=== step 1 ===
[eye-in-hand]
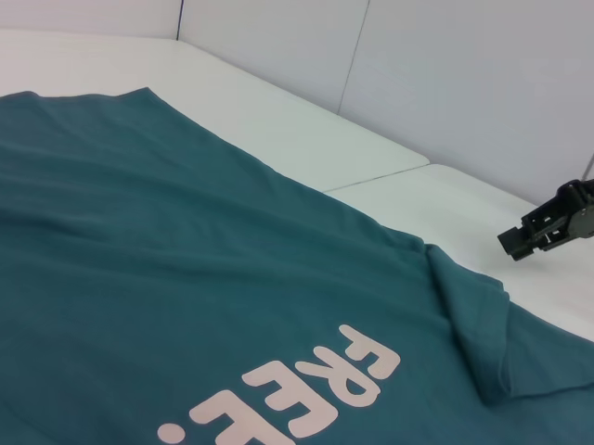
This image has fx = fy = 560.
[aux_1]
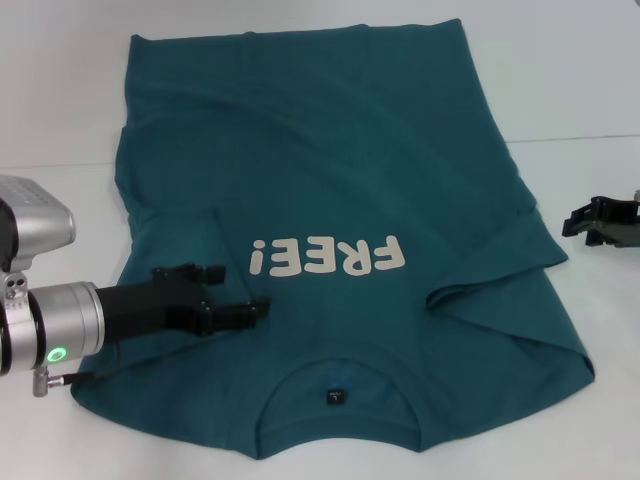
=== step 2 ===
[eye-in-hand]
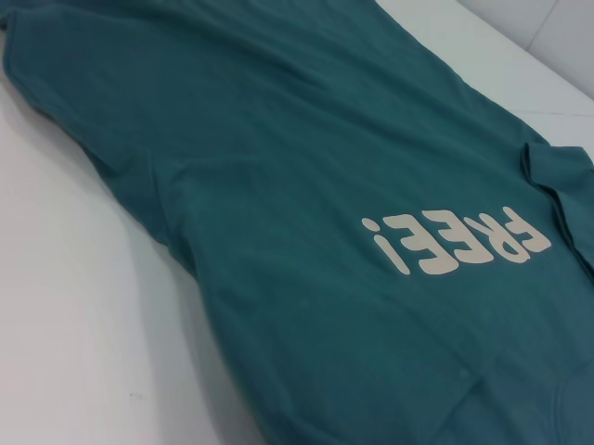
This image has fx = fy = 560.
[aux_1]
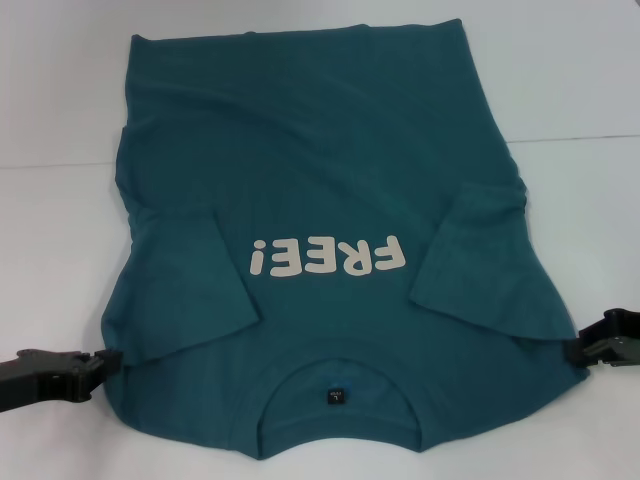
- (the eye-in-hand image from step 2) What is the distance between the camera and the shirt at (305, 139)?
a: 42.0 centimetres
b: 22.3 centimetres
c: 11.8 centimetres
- a: 42.0 centimetres
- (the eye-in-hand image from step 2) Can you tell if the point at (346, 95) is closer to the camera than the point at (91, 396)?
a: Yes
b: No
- b: No
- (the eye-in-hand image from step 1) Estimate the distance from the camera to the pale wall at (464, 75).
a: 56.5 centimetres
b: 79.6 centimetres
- b: 79.6 centimetres
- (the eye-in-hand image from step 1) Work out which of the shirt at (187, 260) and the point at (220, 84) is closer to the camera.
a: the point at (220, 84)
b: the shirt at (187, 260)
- b: the shirt at (187, 260)
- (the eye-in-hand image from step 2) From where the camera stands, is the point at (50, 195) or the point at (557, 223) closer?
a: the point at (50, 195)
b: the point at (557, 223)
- a: the point at (50, 195)
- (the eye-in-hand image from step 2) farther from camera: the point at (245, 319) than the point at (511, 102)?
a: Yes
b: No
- b: No
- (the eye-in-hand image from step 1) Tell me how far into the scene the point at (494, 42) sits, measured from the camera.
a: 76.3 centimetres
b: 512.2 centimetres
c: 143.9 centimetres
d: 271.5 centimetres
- a: 76.3 centimetres
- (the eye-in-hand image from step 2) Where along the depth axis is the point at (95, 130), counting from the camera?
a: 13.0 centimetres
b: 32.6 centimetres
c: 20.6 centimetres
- b: 32.6 centimetres
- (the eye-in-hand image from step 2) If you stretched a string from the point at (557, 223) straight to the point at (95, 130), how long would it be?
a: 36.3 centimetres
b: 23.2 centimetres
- a: 36.3 centimetres
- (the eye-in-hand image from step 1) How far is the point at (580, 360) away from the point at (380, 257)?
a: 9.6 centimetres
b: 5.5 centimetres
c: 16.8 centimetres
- c: 16.8 centimetres
